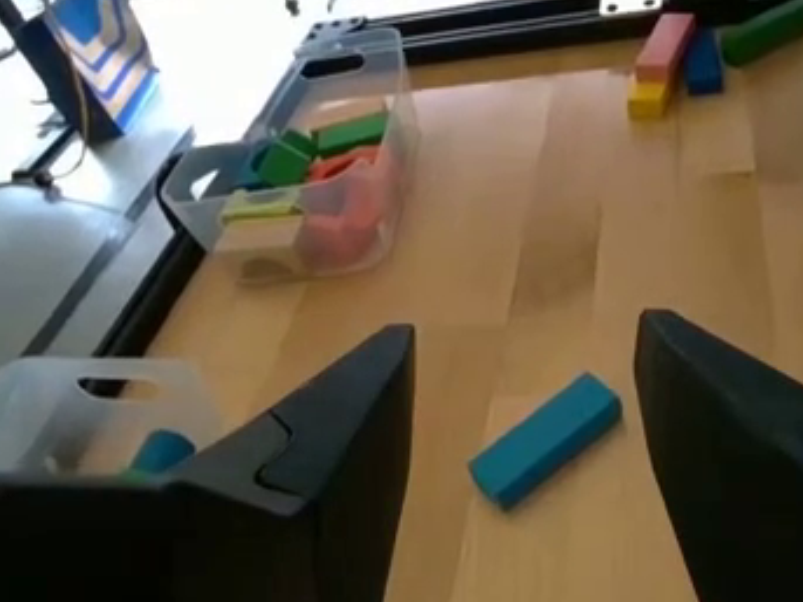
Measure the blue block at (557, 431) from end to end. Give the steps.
Real span ≈ 7.9 cm
Edges: (481, 493), (610, 389)
Apparent span = √((610 − 481)² + (493 − 389)²) = 166 px
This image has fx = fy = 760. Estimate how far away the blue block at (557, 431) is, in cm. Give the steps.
Depth = focal length × real span ÷ apparent span = 760 × 7.9 ÷ 166 = 36.2 cm
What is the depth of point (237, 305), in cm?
50.8
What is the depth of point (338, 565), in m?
0.062
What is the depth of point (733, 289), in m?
0.405
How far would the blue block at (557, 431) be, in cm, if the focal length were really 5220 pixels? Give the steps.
Depth = focal length × real span ÷ apparent span = 5220 × 7.9 ÷ 166 = 248.4 cm
